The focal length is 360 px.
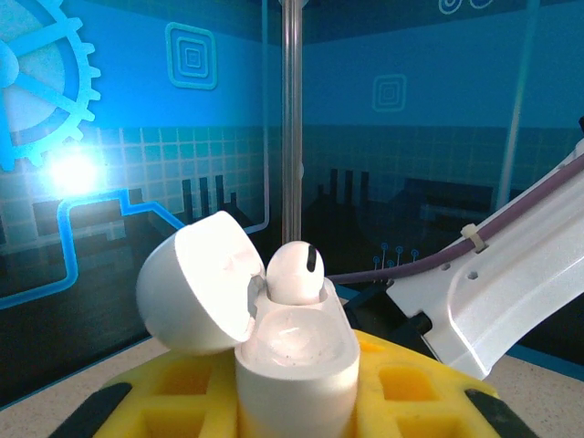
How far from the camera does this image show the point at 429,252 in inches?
30.37

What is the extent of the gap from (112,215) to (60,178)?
4.09 inches

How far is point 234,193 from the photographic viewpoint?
83.9 cm

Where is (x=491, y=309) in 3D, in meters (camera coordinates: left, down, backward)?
(-0.105, 0.048, -0.186)

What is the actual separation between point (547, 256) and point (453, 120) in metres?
0.575

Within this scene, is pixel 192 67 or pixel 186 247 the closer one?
pixel 186 247

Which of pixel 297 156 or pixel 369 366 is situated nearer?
pixel 369 366

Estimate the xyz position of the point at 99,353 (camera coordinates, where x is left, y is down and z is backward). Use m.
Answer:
(0.354, 0.249, -0.648)

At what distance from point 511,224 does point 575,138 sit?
1.703ft

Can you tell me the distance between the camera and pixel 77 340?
0.614m

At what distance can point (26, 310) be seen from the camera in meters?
0.547

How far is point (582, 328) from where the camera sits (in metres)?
0.616

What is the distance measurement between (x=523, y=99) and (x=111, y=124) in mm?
710

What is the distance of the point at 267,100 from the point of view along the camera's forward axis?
2.853 ft

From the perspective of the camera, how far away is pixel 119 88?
0.605 meters

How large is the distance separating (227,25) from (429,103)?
451mm

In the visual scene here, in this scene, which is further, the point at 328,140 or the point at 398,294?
the point at 328,140

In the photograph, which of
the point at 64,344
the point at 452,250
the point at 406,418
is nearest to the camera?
the point at 406,418

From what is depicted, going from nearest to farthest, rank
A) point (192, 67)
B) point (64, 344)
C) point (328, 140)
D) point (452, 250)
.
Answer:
1. point (452, 250)
2. point (64, 344)
3. point (192, 67)
4. point (328, 140)

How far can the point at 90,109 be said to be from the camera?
575mm

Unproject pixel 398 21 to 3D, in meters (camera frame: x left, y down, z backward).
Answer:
(-0.214, -0.397, -0.710)

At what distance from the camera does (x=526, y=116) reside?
610 mm

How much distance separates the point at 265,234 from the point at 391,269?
2.353 feet
